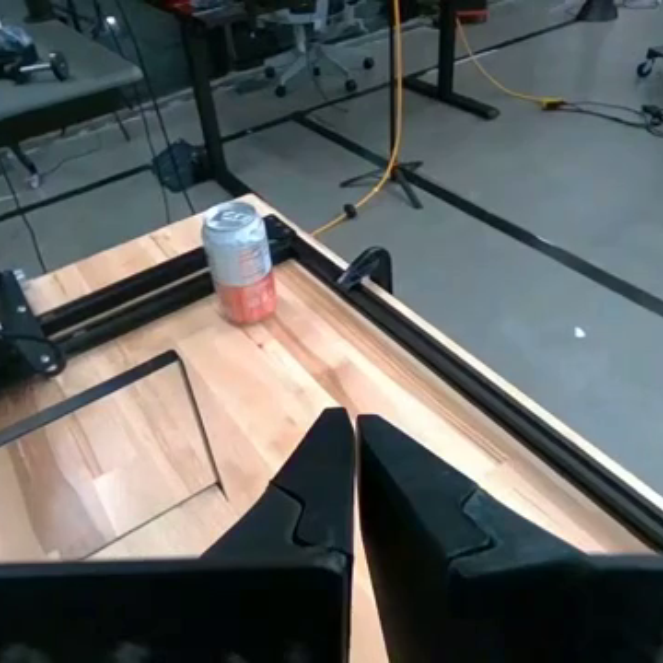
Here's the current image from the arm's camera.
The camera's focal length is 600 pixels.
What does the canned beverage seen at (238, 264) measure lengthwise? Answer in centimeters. Roughly 12.9 cm.
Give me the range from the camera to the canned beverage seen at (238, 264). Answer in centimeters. That's 60.8 cm.
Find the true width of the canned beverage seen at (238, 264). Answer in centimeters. Something like 6.4 cm.
